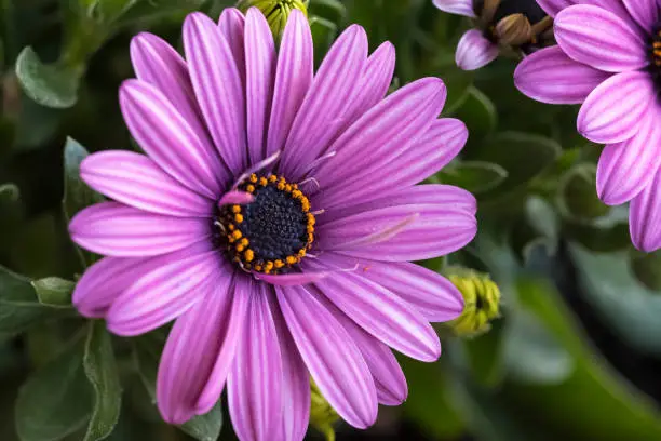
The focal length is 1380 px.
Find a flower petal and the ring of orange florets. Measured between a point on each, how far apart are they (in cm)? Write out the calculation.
Flower petal: pixel (216, 88), depth ≈ 19.1 cm
Ring of orange florets: pixel (243, 238), depth ≈ 20.6 cm
Gap across the image ≈ 2.1 cm
Depth gap = 20.6 − 19.1 = 1.5 cm
Distance = √(gap across the image² + depth gap²) = √(2.1² + 1.5²) = 2.6 cm
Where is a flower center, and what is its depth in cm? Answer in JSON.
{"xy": [268, 225], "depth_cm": 21.3}
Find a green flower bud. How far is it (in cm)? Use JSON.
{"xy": [474, 303], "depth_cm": 20.8}
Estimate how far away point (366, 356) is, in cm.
19.7
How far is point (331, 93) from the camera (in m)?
0.20
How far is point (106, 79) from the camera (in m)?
0.27
